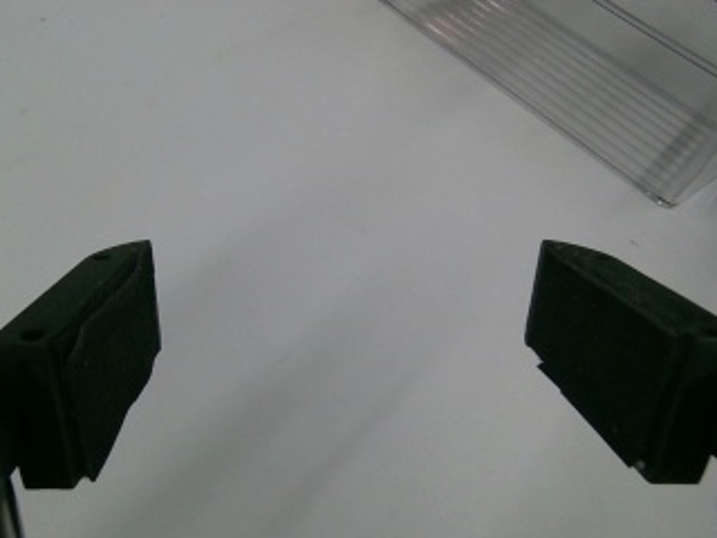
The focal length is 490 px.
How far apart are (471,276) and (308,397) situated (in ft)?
0.337

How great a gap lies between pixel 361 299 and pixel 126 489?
124 mm

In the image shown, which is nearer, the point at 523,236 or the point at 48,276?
the point at 48,276

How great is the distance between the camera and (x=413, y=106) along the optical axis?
11.74 inches

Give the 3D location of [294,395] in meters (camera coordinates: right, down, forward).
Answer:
(-0.027, 0.053, 0.202)

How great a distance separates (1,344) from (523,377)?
0.693ft

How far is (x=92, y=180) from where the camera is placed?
22.9cm

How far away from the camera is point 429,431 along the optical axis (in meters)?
0.207

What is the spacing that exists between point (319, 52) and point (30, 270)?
209 mm

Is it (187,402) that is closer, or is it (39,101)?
(187,402)

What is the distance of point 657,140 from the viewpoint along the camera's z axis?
32.3 centimetres

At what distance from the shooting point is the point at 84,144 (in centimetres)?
23.8

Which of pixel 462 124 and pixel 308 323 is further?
pixel 462 124

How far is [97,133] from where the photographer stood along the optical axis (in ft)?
0.797

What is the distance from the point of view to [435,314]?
234mm

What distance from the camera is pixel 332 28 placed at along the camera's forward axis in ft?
1.046

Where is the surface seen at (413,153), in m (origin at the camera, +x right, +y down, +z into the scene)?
(0.030, -0.066, 0.280)

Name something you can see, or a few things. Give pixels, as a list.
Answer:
- clear tray (621, 77)
